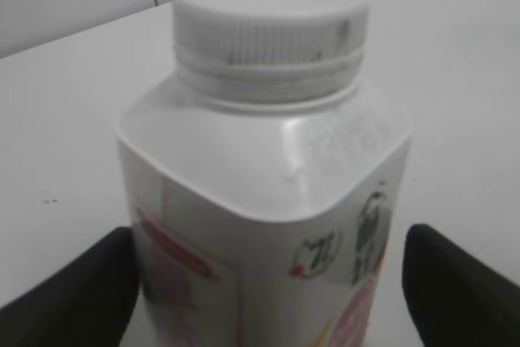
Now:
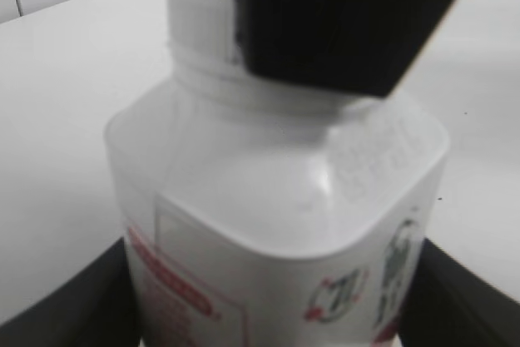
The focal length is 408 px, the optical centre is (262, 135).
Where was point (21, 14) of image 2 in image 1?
[156, 4]
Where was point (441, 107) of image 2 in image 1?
out of view
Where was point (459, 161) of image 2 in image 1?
out of view
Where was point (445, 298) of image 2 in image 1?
on the gripper
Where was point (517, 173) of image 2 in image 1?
out of view
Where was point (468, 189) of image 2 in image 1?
out of view
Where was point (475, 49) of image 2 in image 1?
out of view
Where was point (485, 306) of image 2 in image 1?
on the gripper
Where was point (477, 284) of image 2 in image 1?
on the gripper
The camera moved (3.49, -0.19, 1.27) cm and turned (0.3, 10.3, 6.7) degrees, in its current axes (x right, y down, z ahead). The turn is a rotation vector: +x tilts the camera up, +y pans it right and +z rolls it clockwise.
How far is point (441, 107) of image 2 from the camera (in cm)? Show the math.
In image 1: out of view, so can't triangulate
Depth by eye ≈ 35.5 cm
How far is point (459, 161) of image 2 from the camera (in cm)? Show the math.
In image 1: out of view, so can't triangulate
Depth by eye ≈ 29.5 cm
